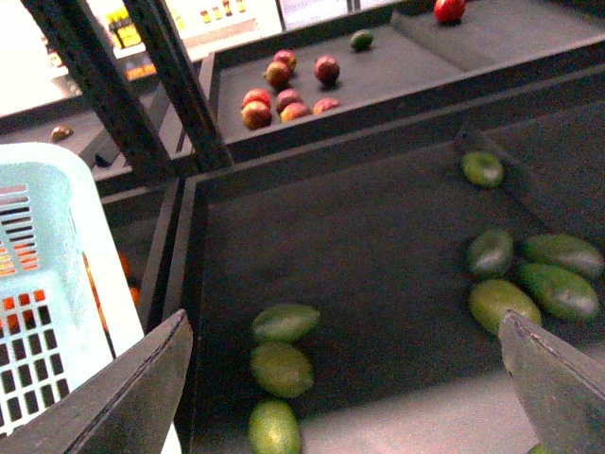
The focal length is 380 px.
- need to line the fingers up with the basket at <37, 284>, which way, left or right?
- Left.
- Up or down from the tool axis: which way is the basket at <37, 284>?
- Down.
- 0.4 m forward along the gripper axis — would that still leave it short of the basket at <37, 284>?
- No.
